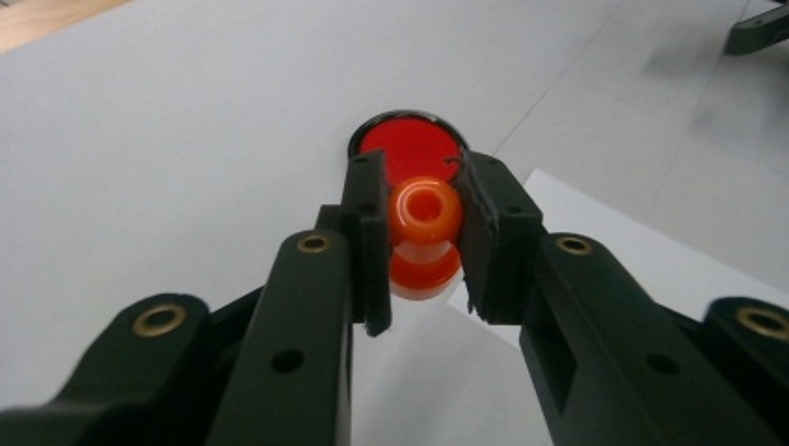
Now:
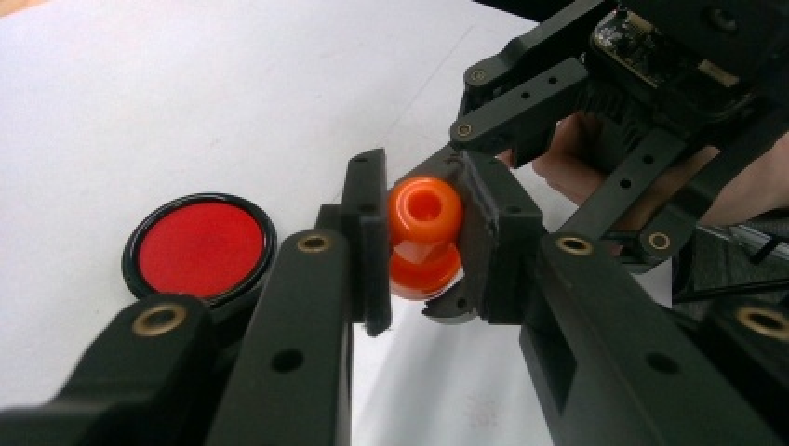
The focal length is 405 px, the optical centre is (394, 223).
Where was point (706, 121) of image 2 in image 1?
out of view
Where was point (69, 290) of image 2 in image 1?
[304, 175]
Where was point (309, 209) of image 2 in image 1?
[490, 136]
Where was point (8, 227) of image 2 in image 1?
[255, 123]
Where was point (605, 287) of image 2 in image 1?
on the gripper
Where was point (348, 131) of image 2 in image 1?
[520, 74]
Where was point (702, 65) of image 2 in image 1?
out of view
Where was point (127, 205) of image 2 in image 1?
[339, 116]
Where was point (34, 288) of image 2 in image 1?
[279, 170]
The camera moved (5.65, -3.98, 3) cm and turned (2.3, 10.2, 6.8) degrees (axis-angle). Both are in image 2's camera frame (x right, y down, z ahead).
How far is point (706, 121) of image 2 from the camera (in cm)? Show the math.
Match in image 1: out of view, so can't triangulate
Estimated depth ≈ 11.4 cm
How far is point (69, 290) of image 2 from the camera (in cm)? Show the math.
Match in image 1: (304, 175)
Lens distortion: small
Corrected for the turn = (304, 175) rotated by (-2.3, -10.2, -6.8) degrees = (220, 205)
Parallax in x = 220 - 69 = 151 px
Pixels from centre = 220 - 394 = -174 px
Depth = (focal length * move right - pixels from centre * move ahead) / parallax = (405 * 5.65 - (-174) * 3) / 151 = (2288.25 - (-522)) / 151 = 2810.25 / 151 = 18.6 cm
